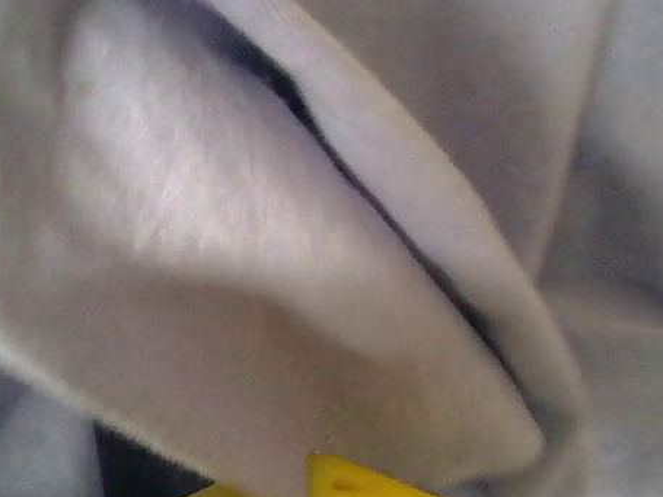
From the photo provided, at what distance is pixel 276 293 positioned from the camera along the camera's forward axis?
0.302 feet

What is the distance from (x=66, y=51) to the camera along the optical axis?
0.081 metres

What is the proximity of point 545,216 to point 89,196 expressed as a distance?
0.313 ft

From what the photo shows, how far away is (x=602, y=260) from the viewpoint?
13.4 cm

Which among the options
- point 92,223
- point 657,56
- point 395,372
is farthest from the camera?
point 657,56

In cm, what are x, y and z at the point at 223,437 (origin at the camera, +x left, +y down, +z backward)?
(1.5, 2.6, -7.7)

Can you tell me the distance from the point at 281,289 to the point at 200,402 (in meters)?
0.023

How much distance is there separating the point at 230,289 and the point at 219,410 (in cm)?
1.9

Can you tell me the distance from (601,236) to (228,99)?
0.092 m

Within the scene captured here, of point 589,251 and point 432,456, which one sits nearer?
point 432,456

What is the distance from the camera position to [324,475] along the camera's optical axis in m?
0.081

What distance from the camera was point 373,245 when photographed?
0.098 meters

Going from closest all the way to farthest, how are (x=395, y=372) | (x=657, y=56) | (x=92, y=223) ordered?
(x=92, y=223)
(x=395, y=372)
(x=657, y=56)

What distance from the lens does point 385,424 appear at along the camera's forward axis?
0.102m

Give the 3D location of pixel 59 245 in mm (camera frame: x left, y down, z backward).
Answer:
(38, 0, -78)

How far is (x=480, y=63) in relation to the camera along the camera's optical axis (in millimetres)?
131

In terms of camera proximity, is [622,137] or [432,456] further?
[622,137]

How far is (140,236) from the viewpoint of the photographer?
83 mm

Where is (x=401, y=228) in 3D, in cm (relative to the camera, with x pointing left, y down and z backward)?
(-1.2, -0.4, -10.3)

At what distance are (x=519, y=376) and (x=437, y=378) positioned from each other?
21 millimetres

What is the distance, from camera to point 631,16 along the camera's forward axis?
0.129 metres

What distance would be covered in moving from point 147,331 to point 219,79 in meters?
0.041

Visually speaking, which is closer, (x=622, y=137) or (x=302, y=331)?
(x=302, y=331)
